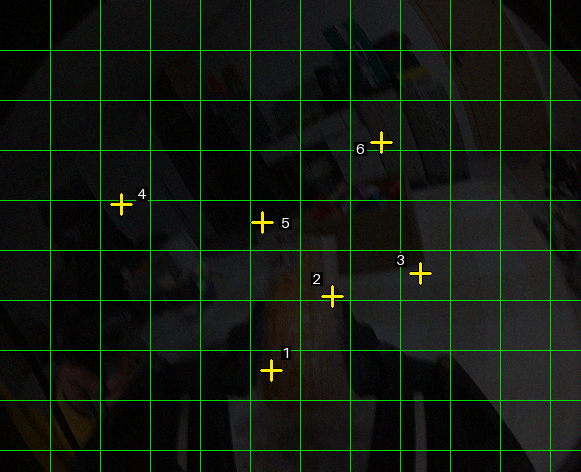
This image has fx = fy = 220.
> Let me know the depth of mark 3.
31.1 centimetres.
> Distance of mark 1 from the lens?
8.4 centimetres.
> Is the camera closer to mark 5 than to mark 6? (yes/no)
No.
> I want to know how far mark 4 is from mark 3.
392.7 centimetres.
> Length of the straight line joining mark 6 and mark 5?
166.9 centimetres.
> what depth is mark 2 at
10.7 centimetres.
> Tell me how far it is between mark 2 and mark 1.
4.5 centimetres.
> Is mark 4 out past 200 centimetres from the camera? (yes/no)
Yes.
